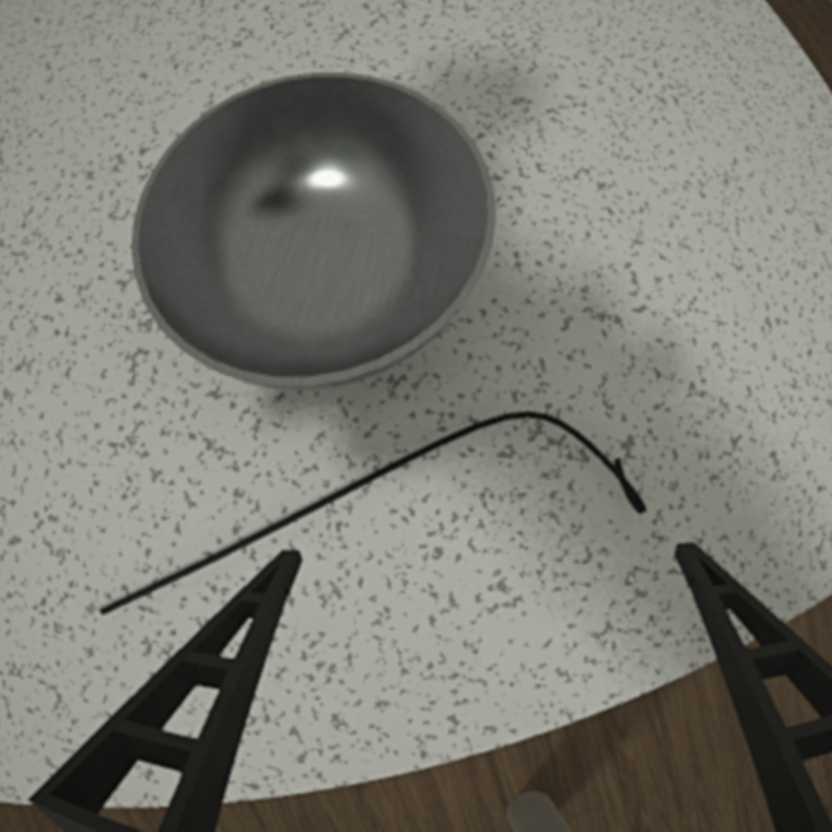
TCP correction for the bowl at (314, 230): Left 3.2 in / up 2.9 in.
TCP correction for the surface at (199, 417): Left 4.9 in / up 0.1 in.
TCP correction for the surface at (397, 162): Left 1.6 in / up 4.1 in.
the surface at (399, 425) left/right from fingers: Left 1.5 in.
tool tip to the bowl along axis: 5.4 in.
the surface at (199, 417) approach-axis distance ahead of gripper: 3.2 in.
the surface at (397, 162) distance along gripper axis: 5.6 in.
